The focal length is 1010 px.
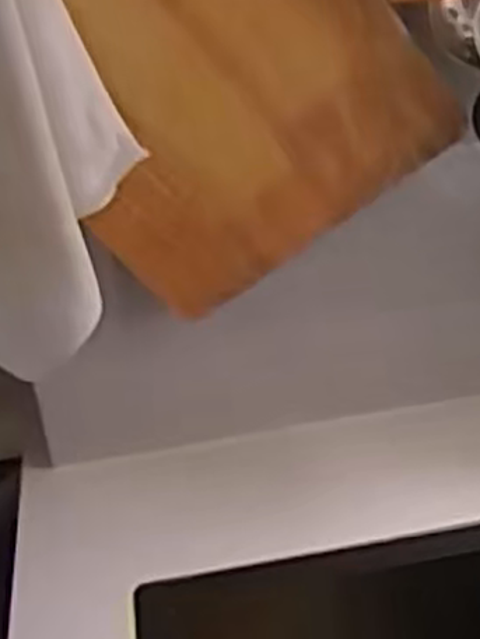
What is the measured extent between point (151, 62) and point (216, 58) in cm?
4.1

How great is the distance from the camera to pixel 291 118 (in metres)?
0.639

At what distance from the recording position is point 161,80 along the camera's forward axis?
0.631m

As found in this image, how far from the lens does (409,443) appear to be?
2.606 ft

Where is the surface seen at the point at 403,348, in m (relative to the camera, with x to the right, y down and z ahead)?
(0.148, 0.025, 0.907)

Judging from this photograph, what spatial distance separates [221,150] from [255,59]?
6.4 centimetres

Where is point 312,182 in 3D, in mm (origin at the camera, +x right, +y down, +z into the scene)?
(48, -91, 658)

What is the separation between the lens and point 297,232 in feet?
2.209

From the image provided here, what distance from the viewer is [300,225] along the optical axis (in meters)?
0.671

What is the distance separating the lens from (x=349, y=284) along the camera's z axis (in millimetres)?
930

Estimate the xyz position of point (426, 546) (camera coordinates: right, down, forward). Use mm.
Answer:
(130, 156, 715)

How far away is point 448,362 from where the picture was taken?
2.931ft

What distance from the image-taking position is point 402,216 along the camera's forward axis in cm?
92.4

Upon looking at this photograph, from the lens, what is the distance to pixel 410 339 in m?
0.907
